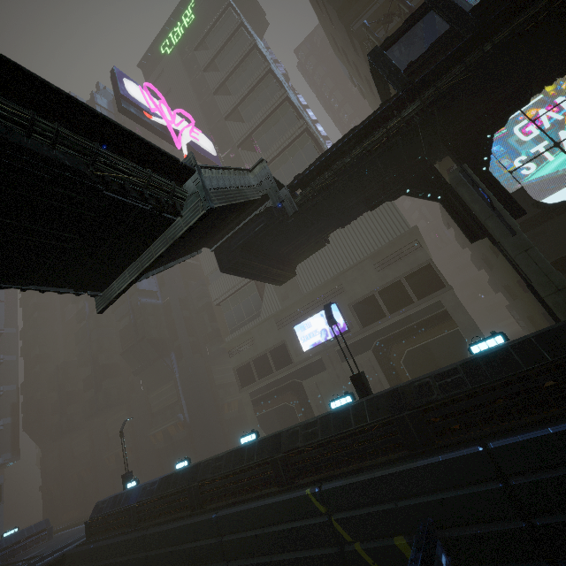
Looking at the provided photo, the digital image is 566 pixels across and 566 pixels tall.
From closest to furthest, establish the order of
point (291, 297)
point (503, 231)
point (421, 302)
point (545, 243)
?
point (503, 231) < point (545, 243) < point (421, 302) < point (291, 297)

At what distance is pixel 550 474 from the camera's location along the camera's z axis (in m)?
7.52

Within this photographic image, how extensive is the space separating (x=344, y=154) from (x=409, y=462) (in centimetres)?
1246

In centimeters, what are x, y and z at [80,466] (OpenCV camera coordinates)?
(-3271, 2971, 4581)

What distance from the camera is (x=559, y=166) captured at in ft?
53.4

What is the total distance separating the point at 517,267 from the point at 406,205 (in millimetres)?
57410

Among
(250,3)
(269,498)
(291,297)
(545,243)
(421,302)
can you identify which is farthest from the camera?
(250,3)

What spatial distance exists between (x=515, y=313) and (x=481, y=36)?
87.6ft

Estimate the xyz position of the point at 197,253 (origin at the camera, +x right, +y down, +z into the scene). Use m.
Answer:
(-4.26, -1.48, 14.12)

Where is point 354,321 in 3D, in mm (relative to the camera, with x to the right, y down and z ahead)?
(6604, 3568, 26250)

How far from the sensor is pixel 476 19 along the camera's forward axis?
416 inches

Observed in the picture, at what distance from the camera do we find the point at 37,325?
60.0 meters

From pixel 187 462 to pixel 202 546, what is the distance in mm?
4888

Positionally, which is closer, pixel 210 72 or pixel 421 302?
pixel 421 302

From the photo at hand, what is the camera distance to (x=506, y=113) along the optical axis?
40.4 feet

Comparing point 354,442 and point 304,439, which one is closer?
point 354,442

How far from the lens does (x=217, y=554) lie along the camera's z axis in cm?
1281

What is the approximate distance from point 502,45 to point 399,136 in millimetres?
4231

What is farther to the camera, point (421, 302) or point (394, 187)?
point (421, 302)

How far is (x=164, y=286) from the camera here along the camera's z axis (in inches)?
1692

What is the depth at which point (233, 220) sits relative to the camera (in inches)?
525

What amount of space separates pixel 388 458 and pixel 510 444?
382 centimetres

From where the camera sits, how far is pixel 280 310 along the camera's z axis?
3031cm
